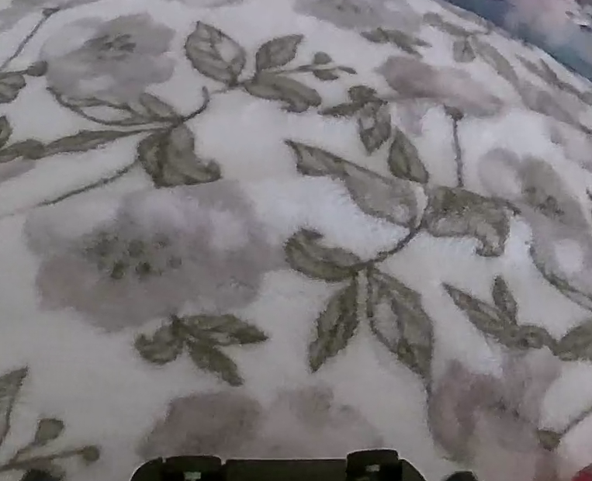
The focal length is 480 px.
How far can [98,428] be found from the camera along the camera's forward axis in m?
0.12

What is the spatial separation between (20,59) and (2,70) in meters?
0.01

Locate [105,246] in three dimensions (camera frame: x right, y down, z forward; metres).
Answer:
(-0.060, 0.000, 0.144)

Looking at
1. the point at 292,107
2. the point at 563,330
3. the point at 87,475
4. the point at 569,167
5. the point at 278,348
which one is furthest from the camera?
the point at 569,167

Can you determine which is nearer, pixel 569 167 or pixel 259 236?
pixel 259 236

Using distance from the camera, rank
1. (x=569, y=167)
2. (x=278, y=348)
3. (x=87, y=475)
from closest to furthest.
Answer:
(x=87, y=475), (x=278, y=348), (x=569, y=167)

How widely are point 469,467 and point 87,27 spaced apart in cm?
25.1

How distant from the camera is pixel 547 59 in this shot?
0.912 ft

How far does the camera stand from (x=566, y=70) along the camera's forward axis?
279 mm

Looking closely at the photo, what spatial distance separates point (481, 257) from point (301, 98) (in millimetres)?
97

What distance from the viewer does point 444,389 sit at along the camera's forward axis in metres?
0.14

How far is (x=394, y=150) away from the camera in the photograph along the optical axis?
0.19 meters

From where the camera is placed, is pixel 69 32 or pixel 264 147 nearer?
pixel 264 147

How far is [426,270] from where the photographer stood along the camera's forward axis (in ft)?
0.54

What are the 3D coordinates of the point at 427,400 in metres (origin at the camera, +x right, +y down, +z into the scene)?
(0.042, 0.048, 0.139)

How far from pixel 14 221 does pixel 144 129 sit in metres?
0.06

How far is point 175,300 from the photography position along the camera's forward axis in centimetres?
14.1

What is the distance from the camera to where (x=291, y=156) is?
7.02 inches

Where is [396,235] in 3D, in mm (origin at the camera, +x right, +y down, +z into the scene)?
(36, -3, 168)

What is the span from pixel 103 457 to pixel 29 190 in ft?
0.32

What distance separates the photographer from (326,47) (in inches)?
8.77

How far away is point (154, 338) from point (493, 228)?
0.441 feet

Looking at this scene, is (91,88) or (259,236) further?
(91,88)
